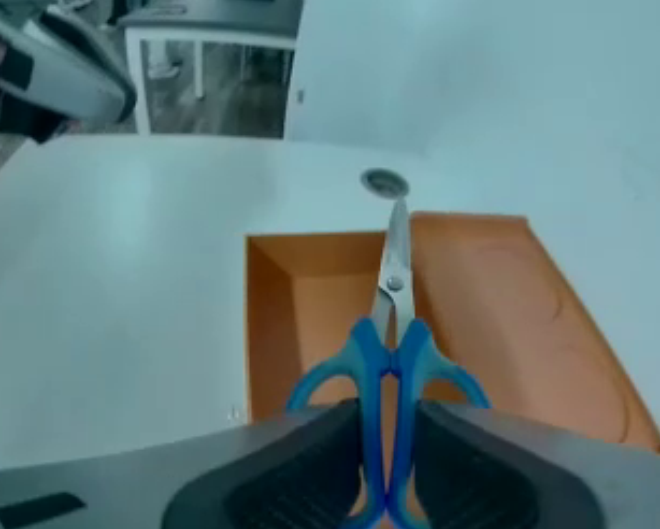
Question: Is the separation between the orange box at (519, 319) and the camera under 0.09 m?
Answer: Nope

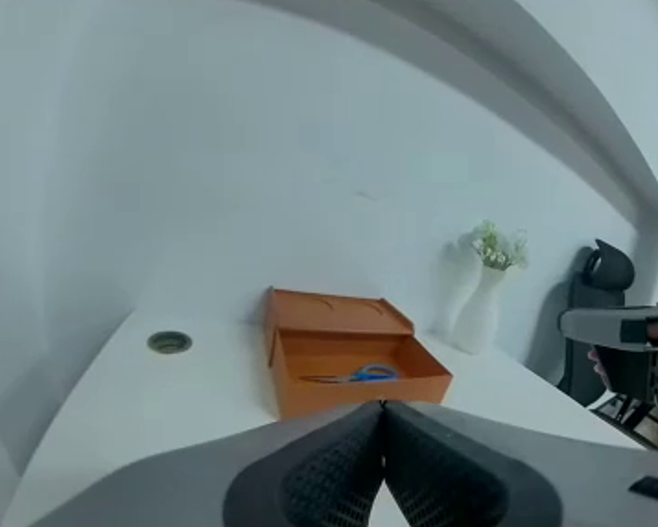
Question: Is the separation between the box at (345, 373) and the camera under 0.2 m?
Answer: Nope

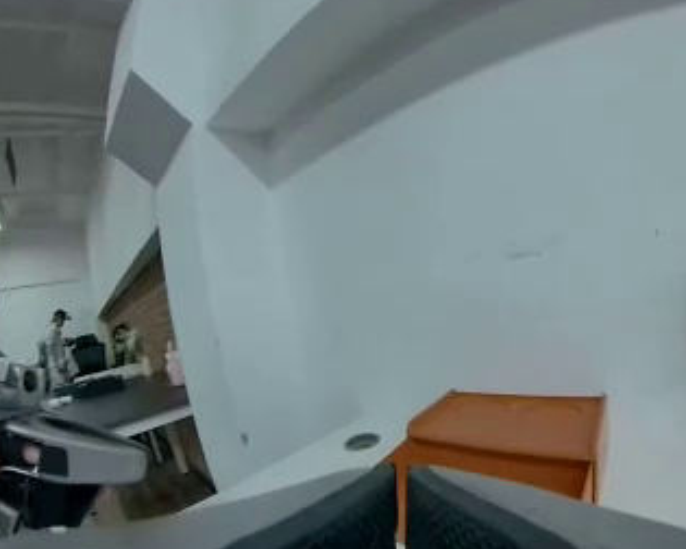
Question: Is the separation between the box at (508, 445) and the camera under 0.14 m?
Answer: Nope

